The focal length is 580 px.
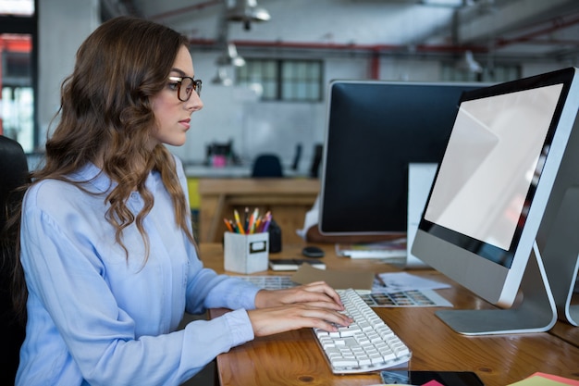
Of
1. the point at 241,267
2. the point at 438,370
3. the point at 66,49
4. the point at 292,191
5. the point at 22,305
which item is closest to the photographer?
the point at 438,370

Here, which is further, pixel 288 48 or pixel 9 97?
pixel 288 48

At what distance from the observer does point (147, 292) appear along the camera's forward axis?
3.46ft

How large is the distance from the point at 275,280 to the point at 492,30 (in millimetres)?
9597

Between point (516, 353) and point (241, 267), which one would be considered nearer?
point (516, 353)

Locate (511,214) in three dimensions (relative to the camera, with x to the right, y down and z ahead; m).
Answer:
(0.36, 0.03, 0.93)

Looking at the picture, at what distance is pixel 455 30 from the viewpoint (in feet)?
36.3

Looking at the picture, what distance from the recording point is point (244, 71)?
37.9ft

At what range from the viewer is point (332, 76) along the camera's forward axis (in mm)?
11633

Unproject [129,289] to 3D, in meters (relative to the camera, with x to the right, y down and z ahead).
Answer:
(-0.28, 0.17, 1.03)

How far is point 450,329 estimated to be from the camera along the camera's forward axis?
1.05 m

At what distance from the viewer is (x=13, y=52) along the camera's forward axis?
21.9 ft

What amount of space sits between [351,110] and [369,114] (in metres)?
0.05

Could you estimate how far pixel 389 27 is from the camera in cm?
1126

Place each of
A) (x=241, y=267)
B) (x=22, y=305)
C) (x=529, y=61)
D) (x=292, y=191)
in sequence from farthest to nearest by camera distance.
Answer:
(x=529, y=61), (x=292, y=191), (x=241, y=267), (x=22, y=305)

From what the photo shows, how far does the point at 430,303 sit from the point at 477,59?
1077cm

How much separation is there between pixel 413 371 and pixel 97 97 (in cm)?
72

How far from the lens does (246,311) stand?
983mm

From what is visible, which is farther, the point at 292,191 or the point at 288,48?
the point at 288,48

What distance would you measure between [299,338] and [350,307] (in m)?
0.13

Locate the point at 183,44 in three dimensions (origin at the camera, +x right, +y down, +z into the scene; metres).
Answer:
(-0.21, -0.29, 1.14)

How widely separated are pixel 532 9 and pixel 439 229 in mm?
8233

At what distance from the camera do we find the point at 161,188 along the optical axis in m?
1.25
